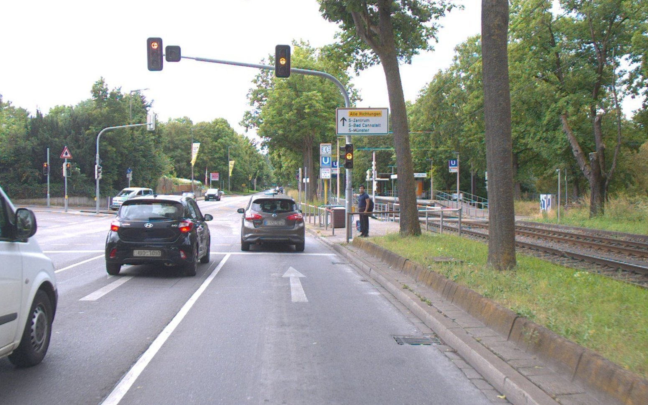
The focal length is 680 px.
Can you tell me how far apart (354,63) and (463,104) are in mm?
34056

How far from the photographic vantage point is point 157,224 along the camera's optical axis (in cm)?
1235

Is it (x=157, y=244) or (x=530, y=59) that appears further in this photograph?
(x=530, y=59)

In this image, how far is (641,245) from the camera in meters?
22.0

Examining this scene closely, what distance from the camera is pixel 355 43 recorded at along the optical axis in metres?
21.7

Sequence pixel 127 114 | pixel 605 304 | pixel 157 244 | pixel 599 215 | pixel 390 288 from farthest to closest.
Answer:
pixel 127 114 → pixel 599 215 → pixel 157 244 → pixel 390 288 → pixel 605 304

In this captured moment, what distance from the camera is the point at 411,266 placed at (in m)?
12.0

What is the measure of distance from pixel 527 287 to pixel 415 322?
140 cm

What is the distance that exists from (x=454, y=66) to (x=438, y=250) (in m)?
50.6

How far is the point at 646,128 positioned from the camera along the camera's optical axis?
43570mm

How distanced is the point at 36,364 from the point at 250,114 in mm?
56639

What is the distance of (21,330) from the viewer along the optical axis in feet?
18.1

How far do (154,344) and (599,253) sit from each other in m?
15.5

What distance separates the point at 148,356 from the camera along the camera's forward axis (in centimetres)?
643

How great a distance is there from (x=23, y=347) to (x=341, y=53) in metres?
17.9

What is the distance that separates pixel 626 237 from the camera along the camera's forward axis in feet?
80.0

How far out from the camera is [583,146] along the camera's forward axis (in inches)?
1476

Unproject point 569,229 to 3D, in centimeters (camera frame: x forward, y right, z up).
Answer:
(2933, 1050, -111)

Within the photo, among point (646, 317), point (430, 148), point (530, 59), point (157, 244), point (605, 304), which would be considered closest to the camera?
point (646, 317)

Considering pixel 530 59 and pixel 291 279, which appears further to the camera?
pixel 530 59

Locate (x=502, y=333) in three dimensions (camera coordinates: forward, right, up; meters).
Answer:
(6.97, 1.81, -1.27)

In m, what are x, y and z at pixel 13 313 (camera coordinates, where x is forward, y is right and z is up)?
(5.26, -2.44, -0.84)
